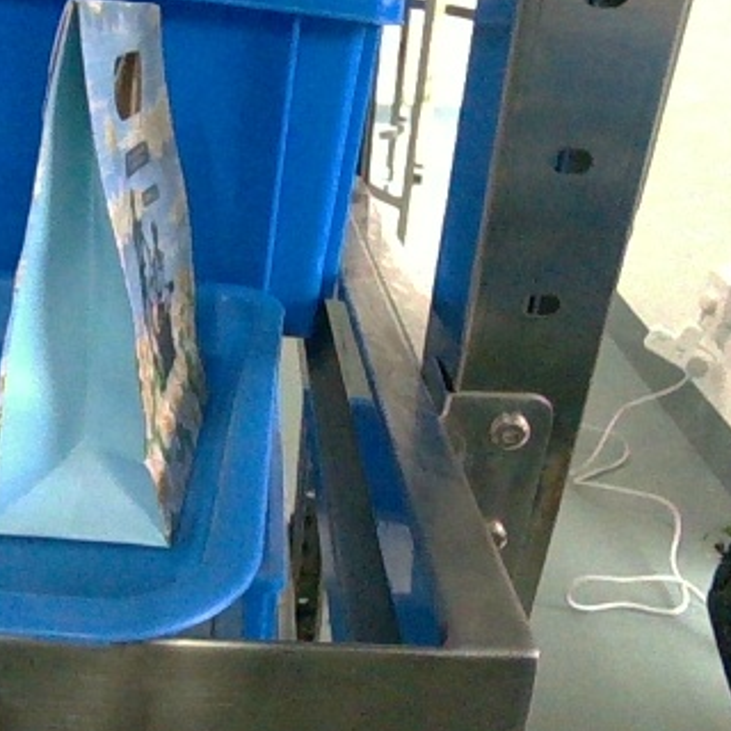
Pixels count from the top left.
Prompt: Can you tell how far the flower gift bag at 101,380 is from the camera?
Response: 271mm

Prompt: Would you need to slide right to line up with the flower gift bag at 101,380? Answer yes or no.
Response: no

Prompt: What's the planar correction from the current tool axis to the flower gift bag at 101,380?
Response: 54mm to the left; 76mm down

